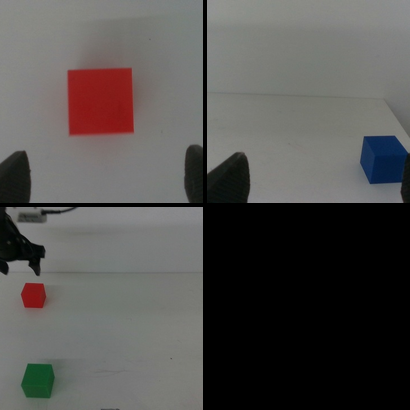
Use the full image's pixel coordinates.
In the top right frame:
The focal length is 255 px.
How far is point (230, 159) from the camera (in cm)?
10.5
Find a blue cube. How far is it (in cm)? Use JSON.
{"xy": [383, 159], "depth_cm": 35.5}
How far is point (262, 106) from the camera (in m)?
0.600
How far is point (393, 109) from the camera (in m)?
0.689
